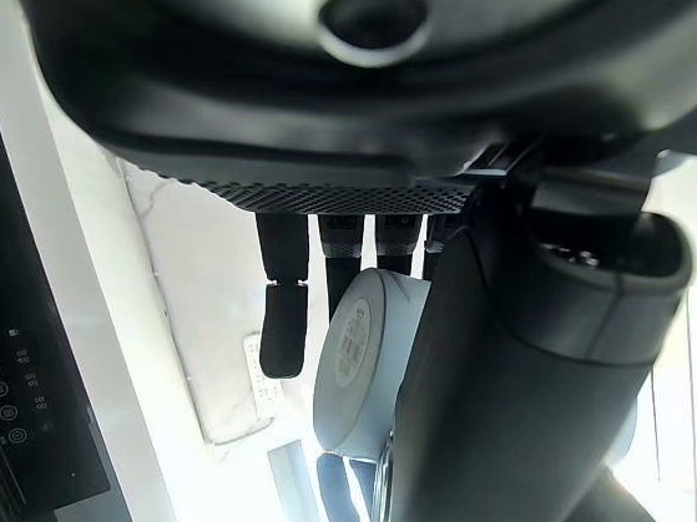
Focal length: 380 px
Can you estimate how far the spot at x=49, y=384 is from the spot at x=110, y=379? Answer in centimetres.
Straight line: 5.8 cm.

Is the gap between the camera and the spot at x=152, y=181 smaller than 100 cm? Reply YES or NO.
YES

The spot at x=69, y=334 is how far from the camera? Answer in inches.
The spot at x=69, y=334 sits about 13.2 in away.

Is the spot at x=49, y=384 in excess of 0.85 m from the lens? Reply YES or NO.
NO

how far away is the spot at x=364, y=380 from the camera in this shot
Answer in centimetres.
10.1 cm, roughly.

